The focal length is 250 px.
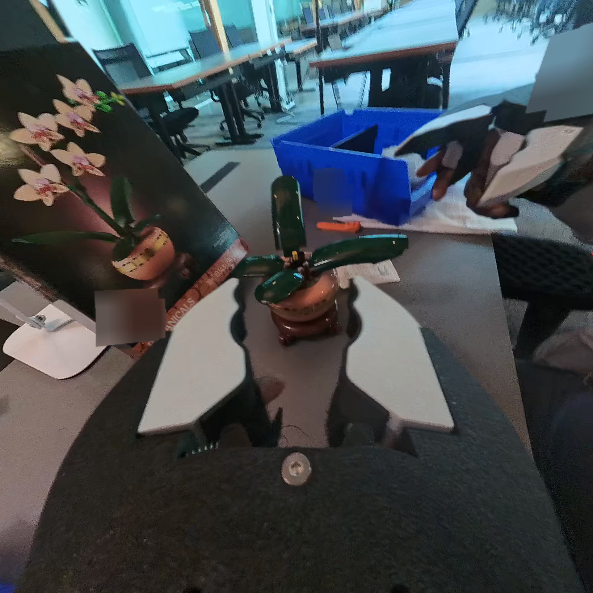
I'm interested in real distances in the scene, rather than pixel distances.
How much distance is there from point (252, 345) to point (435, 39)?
6.042ft

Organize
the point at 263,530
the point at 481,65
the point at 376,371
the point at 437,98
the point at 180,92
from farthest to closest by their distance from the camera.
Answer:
1. the point at 481,65
2. the point at 180,92
3. the point at 437,98
4. the point at 376,371
5. the point at 263,530

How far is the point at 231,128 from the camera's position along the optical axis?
9.650 feet

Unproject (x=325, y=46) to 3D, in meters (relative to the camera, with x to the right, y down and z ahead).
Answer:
(0.470, -4.029, 4.009)

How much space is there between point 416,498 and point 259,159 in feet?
2.585

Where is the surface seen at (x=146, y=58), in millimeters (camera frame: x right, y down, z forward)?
(-2523, -4008, 4195)

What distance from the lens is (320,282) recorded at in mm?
240

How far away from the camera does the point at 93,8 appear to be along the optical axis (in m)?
3.678

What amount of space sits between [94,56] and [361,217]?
10.431 ft

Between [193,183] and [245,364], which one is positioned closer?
[245,364]

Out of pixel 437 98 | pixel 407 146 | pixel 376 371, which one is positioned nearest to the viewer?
pixel 376 371

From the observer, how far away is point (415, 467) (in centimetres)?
5.0

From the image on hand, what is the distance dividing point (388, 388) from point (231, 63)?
314.2 cm

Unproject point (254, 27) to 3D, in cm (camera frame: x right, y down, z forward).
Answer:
(-76.3, -487.8, 450.4)

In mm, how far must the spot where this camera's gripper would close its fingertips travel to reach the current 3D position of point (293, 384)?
144

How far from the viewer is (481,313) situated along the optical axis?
27.3cm

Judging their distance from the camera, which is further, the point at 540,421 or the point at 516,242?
the point at 516,242

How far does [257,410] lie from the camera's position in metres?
0.238

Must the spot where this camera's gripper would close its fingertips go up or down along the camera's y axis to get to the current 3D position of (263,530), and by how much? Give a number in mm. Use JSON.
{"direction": "down", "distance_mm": 48}

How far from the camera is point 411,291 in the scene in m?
0.308

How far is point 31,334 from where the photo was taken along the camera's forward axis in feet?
1.140

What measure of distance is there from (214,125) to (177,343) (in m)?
4.762

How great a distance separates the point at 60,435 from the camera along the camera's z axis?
0.823 feet

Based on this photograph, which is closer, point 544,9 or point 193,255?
point 193,255

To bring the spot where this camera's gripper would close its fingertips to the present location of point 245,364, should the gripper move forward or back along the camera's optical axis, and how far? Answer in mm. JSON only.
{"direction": "back", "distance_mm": 67}

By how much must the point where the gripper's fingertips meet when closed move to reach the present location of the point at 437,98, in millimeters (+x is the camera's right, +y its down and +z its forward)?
(944, -1324, 1526)

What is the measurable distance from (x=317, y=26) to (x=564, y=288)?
3.527 m
